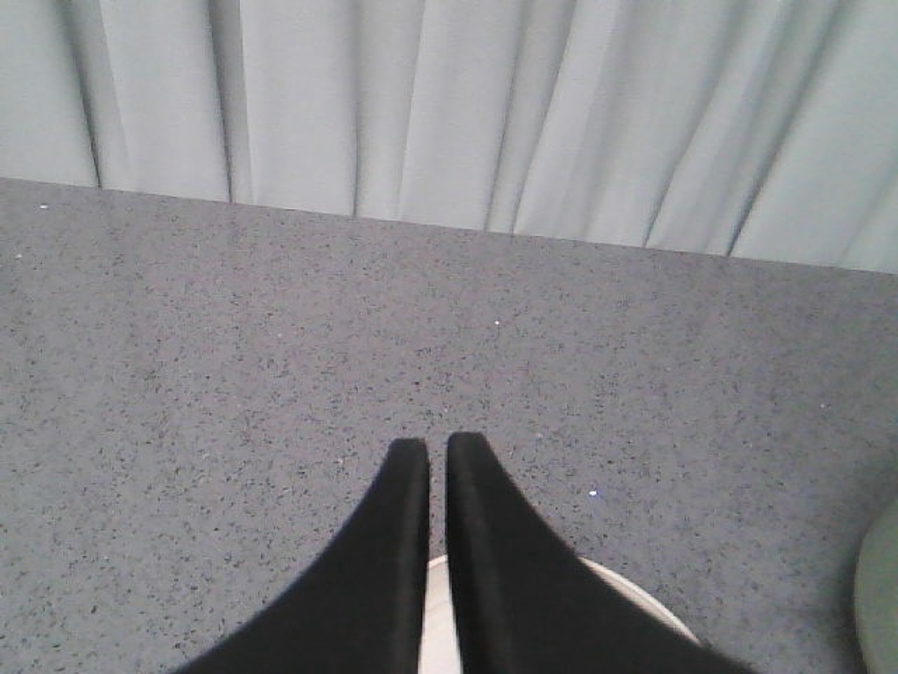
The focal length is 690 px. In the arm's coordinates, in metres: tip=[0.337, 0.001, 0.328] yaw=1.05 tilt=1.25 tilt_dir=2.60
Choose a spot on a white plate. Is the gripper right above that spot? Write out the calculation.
White plate: pixel (438, 642)
Where the gripper would land: below the picture
Error right in the picture: about 0.028 m
Error up in the picture: about 0.085 m
Picture right, in the arm's axes = (cos(yaw), sin(yaw)) = (cos(1.05), sin(1.05)) = (0.498, 0.867)
Picture up, in the arm's axes = (-sin(yaw), cos(yaw)) = (-0.867, 0.498)
Move = error right * picture right + error up * picture up = 0.028 * (0.498, 0.867) + 0.085 * (-0.867, 0.498) = (-0.060, 0.067) m
Target = tip + move = (0.337, 0.001) + (-0.060, 0.067) = (0.277, 0.068) m
Length of the move = sqrt((-0.060)^2 + 0.067^2) = 0.090 m
Lined up (within 0.02 m)? 0.090 >= 0.02, so no
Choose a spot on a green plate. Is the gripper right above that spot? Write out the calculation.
Green plate: pixel (877, 562)
Where the gripper would land: below the picture
Error right in the picture: about 0.252 m
Error up in the picture: about 0.115 m
Picture right, in the arm's axes = (cos(yaw), sin(yaw)) = (cos(1.05), sin(1.05)) = (0.498, 0.867)
Picture up, in the arm's axes = (-sin(yaw), cos(yaw)) = (-0.867, 0.498)
Move = error right * picture right + error up * picture up = 0.252 * (0.498, 0.867) + 0.115 * (-0.867, 0.498) = (0.026, 0.276) m
Target = tip + move = (0.337, 0.001) + (0.026, 0.276) = (0.363, 0.277) m
Length of the move = sqrt(0.026^2 + 0.276^2) = 0.277 m
Lined up (within 0.02 m)? 0.277 >= 0.02, so no
